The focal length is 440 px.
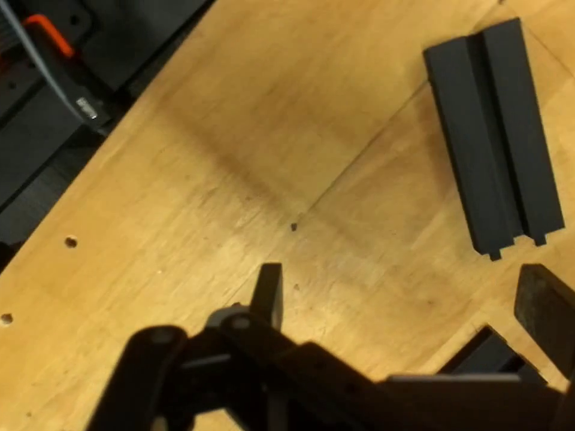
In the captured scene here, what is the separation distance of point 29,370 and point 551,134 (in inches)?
17.13

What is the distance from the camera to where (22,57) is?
383mm

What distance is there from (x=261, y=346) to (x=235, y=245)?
9.15 inches

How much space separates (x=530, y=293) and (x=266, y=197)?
8.24 inches

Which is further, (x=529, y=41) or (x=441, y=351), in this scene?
(x=441, y=351)

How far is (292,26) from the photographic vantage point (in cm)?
29.9

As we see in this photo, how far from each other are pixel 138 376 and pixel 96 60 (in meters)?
0.369

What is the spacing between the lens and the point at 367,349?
345 millimetres

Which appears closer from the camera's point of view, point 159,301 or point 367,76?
point 367,76

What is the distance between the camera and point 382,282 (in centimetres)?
33.3

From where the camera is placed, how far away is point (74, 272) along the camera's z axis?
34.4cm

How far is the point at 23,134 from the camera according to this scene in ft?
1.338

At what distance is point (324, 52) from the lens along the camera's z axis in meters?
0.302

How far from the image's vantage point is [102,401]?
89 millimetres

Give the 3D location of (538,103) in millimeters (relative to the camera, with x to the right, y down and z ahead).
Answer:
(172, -77, 291)

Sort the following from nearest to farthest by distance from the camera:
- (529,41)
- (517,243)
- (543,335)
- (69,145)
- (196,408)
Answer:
1. (196,408)
2. (543,335)
3. (529,41)
4. (517,243)
5. (69,145)

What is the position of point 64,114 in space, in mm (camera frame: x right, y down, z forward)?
(-194, -88, 400)

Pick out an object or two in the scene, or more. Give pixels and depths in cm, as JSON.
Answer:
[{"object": "bar", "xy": [493, 137], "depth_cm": 30.1}]
